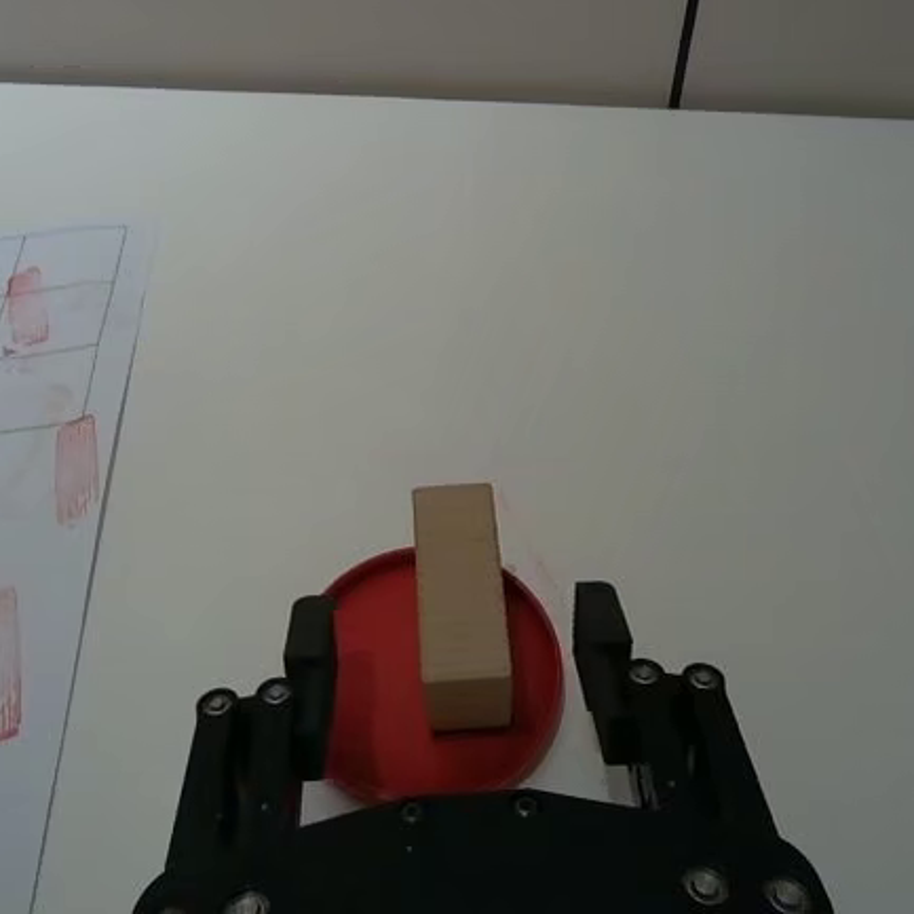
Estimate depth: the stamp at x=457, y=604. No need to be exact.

About 17 cm.

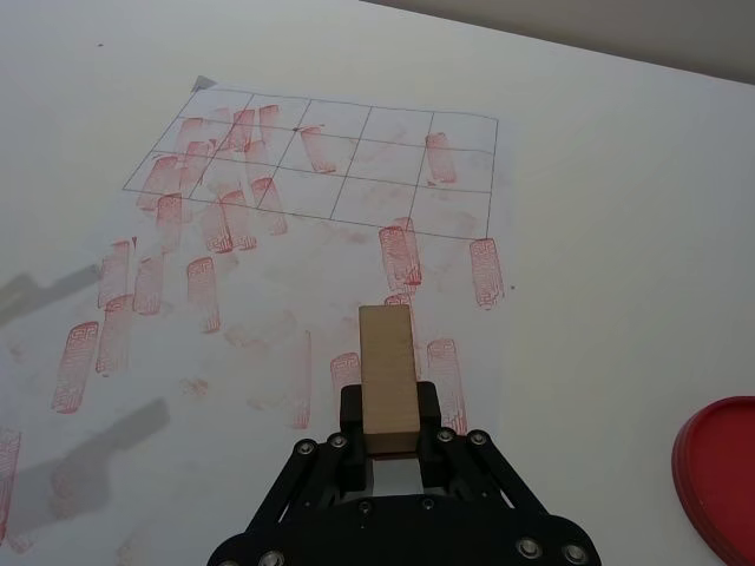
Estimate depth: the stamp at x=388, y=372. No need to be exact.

About 16 cm.

